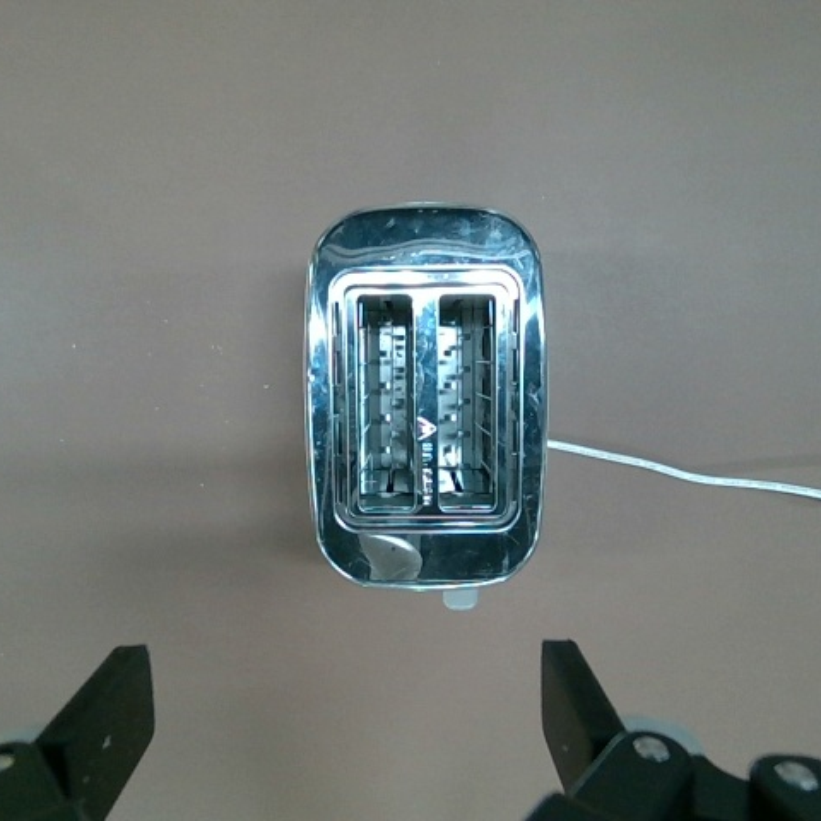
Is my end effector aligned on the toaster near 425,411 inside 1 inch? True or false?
False.
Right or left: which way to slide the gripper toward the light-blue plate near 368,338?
Light-blue plate not visible.
